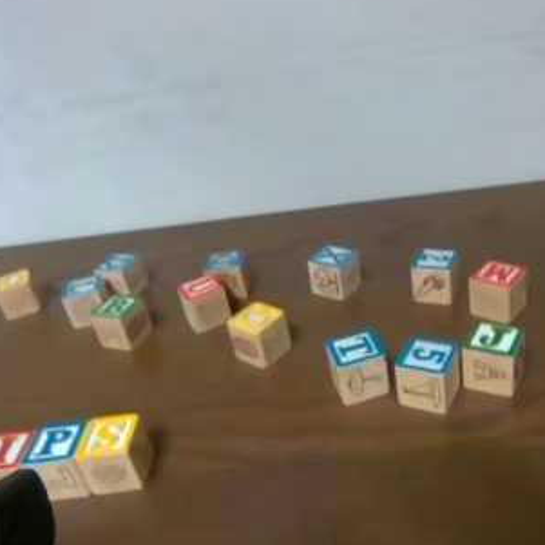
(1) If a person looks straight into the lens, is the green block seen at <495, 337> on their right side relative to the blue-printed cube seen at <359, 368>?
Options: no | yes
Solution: no
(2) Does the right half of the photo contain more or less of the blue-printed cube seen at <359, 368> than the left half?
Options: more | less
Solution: more
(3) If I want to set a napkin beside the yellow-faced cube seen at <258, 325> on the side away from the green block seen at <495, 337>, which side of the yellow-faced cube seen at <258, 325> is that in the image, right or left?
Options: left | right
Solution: left
